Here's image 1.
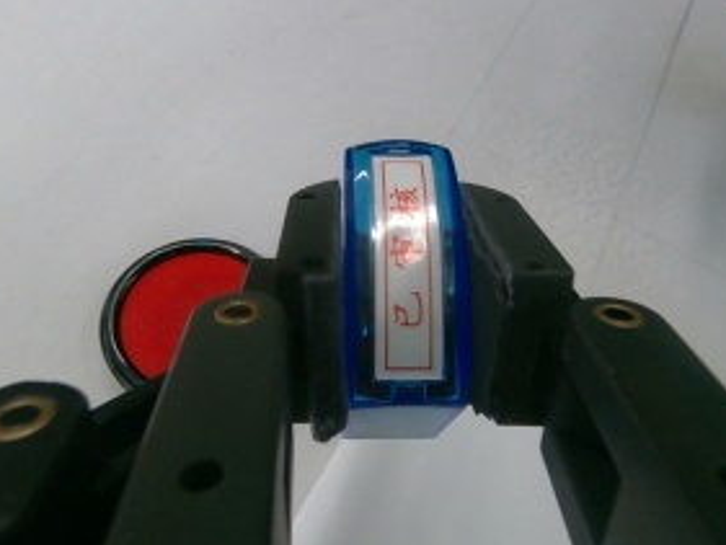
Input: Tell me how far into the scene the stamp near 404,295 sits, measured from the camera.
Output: 0.098 m, roughly.
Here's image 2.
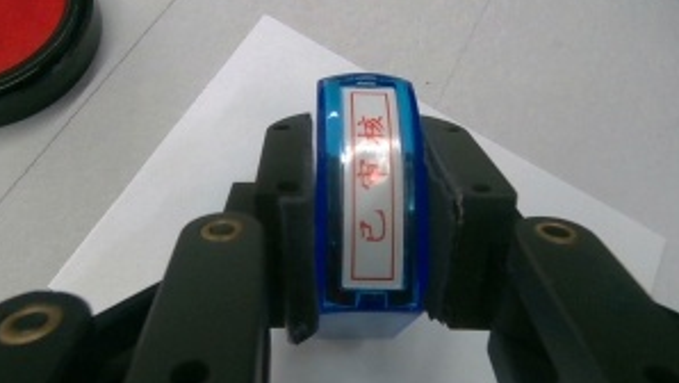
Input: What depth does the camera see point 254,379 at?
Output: It's roughly 0.052 m from the lens.
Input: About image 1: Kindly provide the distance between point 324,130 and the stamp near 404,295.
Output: Roughly 0.190 m in a straight line.
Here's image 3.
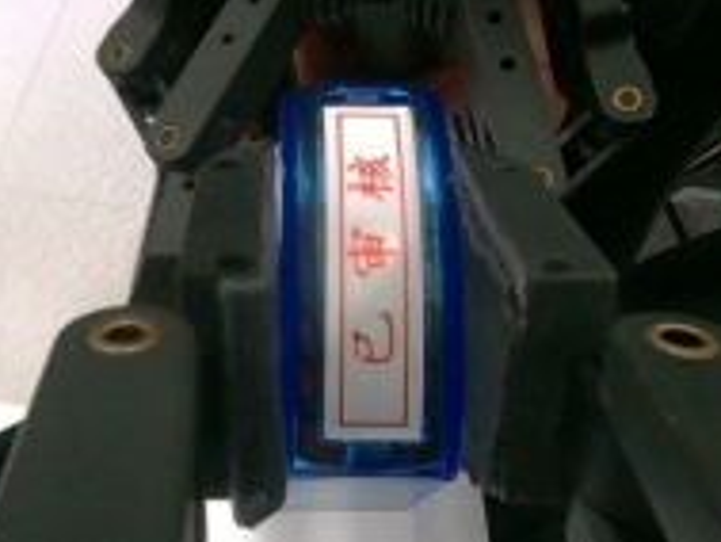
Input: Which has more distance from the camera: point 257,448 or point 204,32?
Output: I think point 204,32.
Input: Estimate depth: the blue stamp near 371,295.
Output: 0.106 m from the camera.
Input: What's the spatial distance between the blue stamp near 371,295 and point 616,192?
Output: About 0.378 m apart.
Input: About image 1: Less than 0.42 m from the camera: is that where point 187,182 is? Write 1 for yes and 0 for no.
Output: 1
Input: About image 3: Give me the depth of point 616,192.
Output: Maybe 0.457 m.
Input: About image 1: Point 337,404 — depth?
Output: 0.093 m or so.
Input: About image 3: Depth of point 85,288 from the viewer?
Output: About 0.307 m.
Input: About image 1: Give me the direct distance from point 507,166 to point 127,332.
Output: ~0.192 m
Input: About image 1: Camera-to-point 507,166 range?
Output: Point 507,166 sits about 0.281 m away.
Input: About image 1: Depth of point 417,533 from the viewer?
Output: I'd estimate 0.186 m.
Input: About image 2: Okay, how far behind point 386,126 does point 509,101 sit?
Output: By about 0.063 m.
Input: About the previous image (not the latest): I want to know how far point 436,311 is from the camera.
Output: Its depth is about 0.096 m.
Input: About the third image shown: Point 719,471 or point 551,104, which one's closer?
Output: It looks like point 719,471 is nearer.
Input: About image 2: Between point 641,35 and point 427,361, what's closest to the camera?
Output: Point 427,361 is the nearer one.
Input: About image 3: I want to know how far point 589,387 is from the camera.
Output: Looks like 0.087 m.
